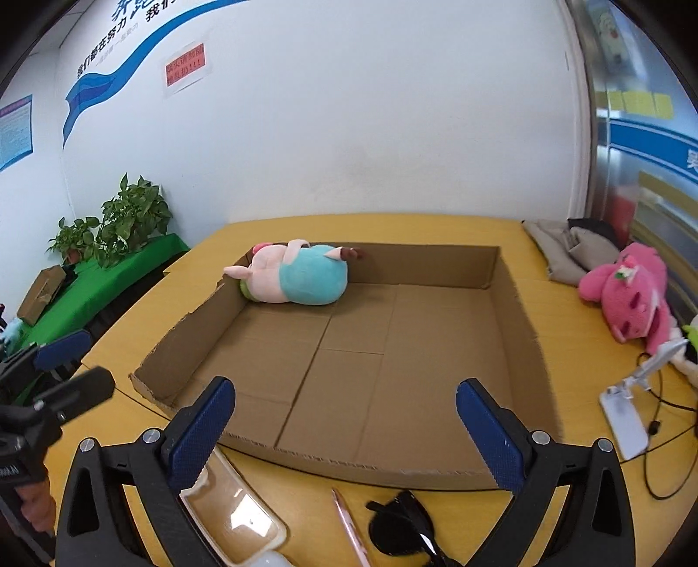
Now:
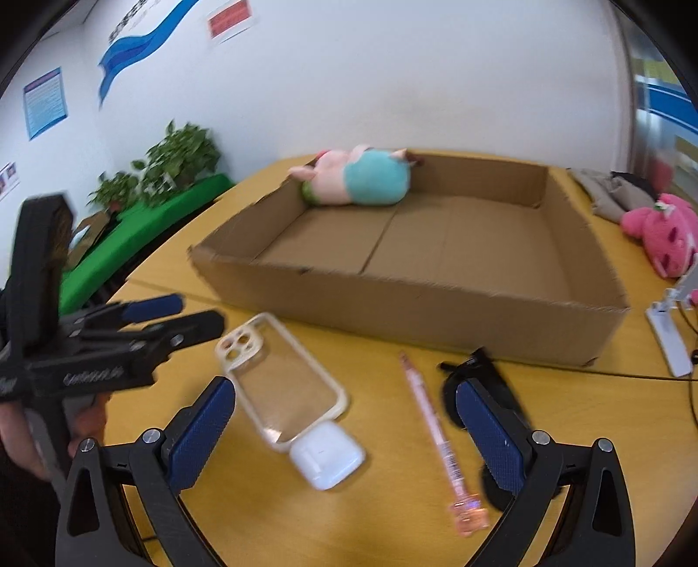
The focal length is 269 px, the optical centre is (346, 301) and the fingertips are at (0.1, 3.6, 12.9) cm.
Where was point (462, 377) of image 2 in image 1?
[388, 517]
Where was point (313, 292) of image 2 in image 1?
[242, 445]
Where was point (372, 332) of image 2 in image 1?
[304, 471]
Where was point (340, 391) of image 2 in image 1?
[279, 524]
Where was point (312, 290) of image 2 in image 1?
[241, 444]
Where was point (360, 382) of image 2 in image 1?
[297, 517]
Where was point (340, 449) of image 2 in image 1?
out of view
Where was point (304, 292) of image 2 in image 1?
[235, 444]
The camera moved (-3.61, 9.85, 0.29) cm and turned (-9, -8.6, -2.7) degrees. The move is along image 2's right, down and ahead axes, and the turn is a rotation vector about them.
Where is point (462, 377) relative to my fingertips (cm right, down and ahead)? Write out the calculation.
Match in image 1: (388, 517)
Lens distortion: too large to triangulate
Depth by eye ≈ 19.2 cm
Right of the camera ≈ 9.2 cm
Down from the camera ≈ 6.1 cm
From the fingertips = (right, down, depth) - fingertips = (9.2, 6.1, 19.2) - (0.1, 3.6, 12.9) = (9.1, 2.5, 6.3) cm
Between the fingers? no
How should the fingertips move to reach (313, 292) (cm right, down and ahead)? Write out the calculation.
Match in image 1: (242, 445)
Lens distortion: too large to triangulate
Depth by eye ≈ 22.7 cm
Right of the camera = (x - centre x) · depth / focal length = (313 - 346) · 22.7 / 269 = -2.8 cm
Down from the camera = (y - centre y) · depth / focal length = (292 - 301) · 22.7 / 269 = -0.8 cm
From the fingertips = (right, down, depth) - fingertips = (-2.8, -0.8, 22.7) - (0.1, 3.6, 12.9) = (-2.9, -4.4, 9.8) cm
Between the fingers? no
